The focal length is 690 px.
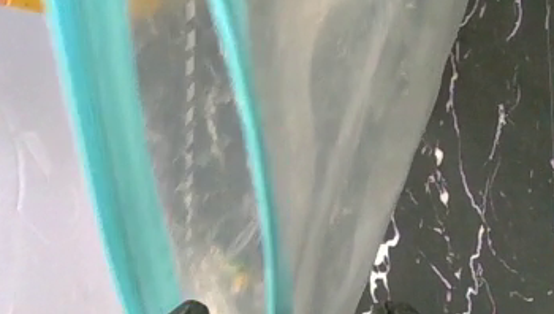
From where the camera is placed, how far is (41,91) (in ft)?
2.36

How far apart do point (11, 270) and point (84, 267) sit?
0.07 meters

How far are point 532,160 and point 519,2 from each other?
73mm

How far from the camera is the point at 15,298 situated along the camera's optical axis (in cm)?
69.6

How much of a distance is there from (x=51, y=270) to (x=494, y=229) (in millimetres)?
516

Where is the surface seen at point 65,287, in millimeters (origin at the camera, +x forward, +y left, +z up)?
(723, 220, -138)

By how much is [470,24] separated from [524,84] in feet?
0.14

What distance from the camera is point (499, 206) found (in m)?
0.33

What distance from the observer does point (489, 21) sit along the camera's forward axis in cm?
33.1

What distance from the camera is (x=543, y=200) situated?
0.31 metres

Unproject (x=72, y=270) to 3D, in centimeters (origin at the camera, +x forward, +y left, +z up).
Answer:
(72.8, 21.4, -12.0)

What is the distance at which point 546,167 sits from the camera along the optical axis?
1.018 feet

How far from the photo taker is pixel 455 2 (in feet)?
1.14

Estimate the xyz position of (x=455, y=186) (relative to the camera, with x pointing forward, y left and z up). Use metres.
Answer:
(0.356, -0.094, -0.016)

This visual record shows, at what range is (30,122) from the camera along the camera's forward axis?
0.71 meters

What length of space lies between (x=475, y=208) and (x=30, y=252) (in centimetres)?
50.8

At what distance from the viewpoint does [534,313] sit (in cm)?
32.0
